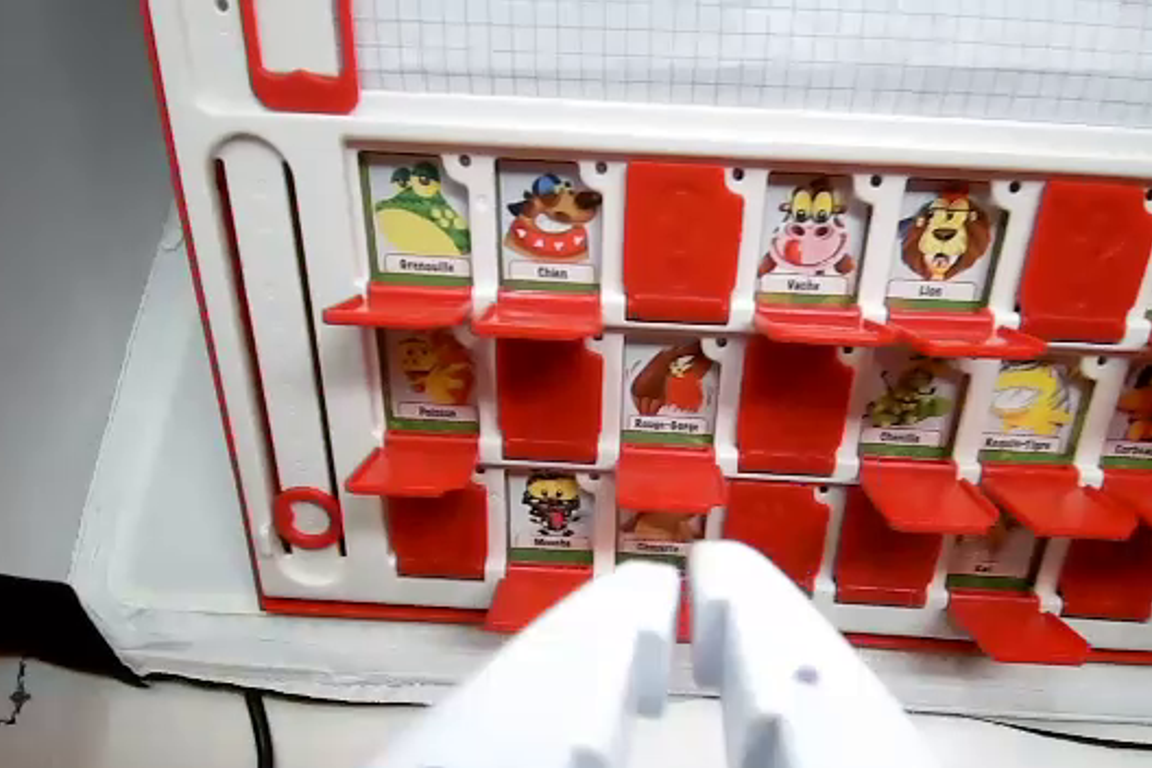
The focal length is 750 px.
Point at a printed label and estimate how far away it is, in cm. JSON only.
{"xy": [415, 206], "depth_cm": 18.4}
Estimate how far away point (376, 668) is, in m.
0.232
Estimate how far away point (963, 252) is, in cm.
18.6
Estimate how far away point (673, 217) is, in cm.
17.9
